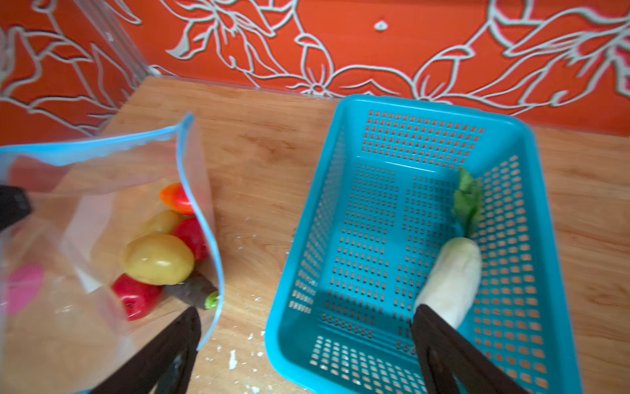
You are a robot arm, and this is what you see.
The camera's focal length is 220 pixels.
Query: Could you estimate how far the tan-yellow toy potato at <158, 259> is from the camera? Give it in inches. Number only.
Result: 10.3
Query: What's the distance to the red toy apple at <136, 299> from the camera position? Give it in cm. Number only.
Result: 29.7
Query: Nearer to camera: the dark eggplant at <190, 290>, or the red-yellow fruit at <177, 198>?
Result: dark eggplant
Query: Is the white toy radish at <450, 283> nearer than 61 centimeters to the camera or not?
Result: yes
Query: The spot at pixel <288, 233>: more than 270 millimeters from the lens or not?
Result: yes
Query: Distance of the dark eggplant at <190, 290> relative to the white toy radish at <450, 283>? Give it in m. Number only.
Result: 0.318
